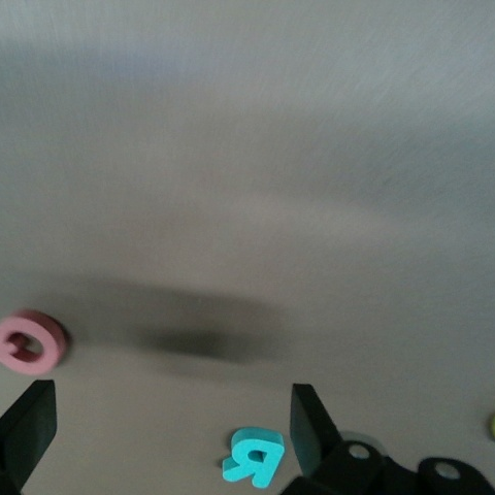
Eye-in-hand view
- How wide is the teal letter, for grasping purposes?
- That'd be about 25 mm.
